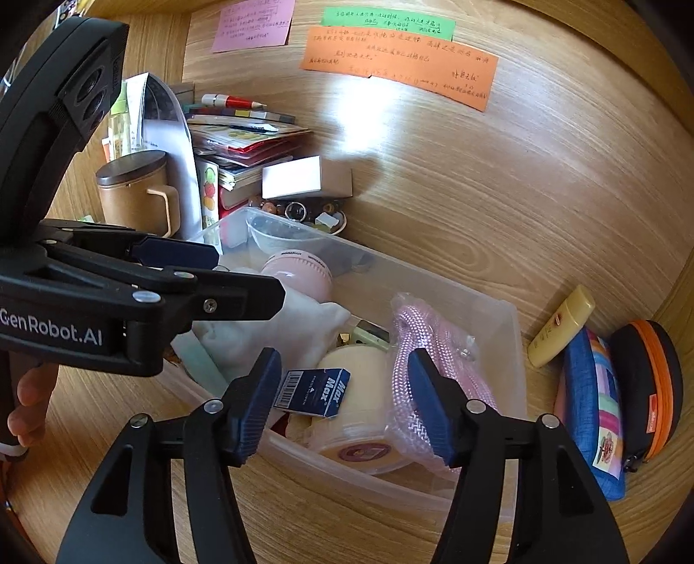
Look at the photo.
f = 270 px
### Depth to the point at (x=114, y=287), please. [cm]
4.9 cm

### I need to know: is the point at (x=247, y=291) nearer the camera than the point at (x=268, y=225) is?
yes

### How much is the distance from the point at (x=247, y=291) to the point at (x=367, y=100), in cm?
24.8 cm

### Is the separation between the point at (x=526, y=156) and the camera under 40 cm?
yes

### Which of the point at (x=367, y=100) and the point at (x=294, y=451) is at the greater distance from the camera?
the point at (x=367, y=100)

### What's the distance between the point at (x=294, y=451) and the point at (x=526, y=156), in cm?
29.0 cm

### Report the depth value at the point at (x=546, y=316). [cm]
25.2 cm

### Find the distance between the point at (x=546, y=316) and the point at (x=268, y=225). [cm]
32.6 cm

